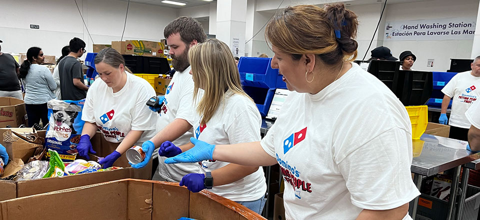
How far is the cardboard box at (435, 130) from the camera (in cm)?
275.0
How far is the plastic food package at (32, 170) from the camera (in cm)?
160.1
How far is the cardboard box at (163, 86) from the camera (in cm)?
504.3
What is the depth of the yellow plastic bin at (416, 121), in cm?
219.5
